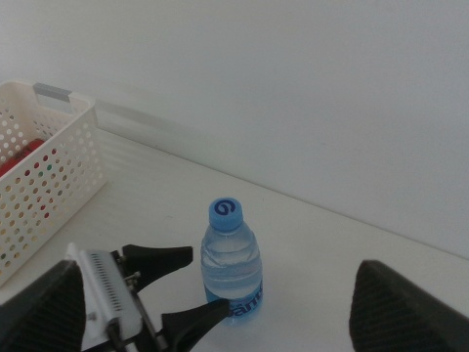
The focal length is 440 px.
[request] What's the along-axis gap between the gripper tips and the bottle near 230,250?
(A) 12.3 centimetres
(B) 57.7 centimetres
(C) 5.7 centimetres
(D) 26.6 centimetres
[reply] D
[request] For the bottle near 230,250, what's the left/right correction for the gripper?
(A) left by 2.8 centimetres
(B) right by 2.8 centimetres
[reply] B
